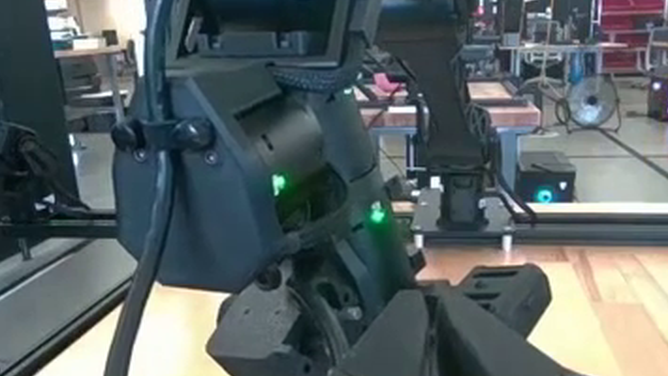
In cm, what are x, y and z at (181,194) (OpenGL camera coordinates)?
(-5.5, -0.3, -22.4)

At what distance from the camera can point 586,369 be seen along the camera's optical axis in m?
0.495

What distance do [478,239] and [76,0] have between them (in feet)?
12.052

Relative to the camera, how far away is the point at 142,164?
0.225 meters

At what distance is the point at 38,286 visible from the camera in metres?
2.191

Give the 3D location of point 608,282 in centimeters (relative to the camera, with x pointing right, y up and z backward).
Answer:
(30.8, -10.6, -65.6)

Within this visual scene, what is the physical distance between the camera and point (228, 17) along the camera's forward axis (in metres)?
0.245

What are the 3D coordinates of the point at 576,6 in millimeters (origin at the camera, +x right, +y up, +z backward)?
(1711, 1272, -4237)

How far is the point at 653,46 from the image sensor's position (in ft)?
13.867

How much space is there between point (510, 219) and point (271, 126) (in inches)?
23.30

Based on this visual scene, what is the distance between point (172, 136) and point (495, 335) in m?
0.160

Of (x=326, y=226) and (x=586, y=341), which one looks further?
(x=586, y=341)

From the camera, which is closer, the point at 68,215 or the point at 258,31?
the point at 258,31

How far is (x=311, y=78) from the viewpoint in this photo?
0.237m

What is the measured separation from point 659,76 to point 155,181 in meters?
4.731

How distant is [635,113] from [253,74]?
4773mm

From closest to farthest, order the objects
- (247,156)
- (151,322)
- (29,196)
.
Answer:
(247,156) < (151,322) < (29,196)

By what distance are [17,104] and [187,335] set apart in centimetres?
216.3

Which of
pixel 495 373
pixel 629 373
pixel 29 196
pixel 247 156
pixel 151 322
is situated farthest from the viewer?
pixel 29 196

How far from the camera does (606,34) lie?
424.3 centimetres

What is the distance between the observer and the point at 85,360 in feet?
1.836

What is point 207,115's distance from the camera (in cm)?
21.4
